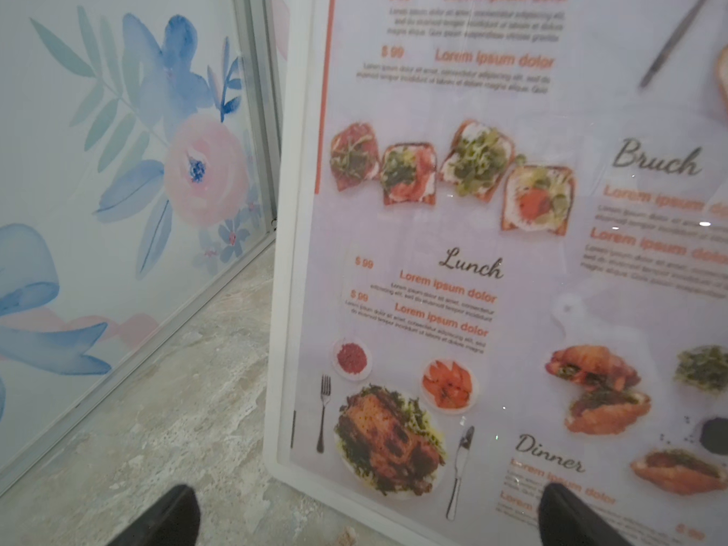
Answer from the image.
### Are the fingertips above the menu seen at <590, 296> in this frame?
no

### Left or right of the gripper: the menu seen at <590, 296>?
right

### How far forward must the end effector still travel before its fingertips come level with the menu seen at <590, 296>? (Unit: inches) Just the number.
2.1

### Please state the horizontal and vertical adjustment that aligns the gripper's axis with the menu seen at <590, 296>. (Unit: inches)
right: 3.1, up: 1.1

